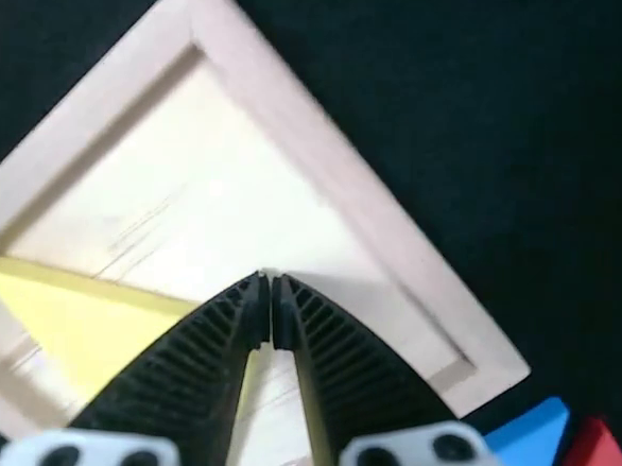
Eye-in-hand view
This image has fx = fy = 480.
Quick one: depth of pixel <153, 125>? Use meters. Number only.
0.106
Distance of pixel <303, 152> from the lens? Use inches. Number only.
4.2
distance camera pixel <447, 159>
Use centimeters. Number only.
11.2
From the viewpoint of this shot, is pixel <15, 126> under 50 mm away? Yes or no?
no
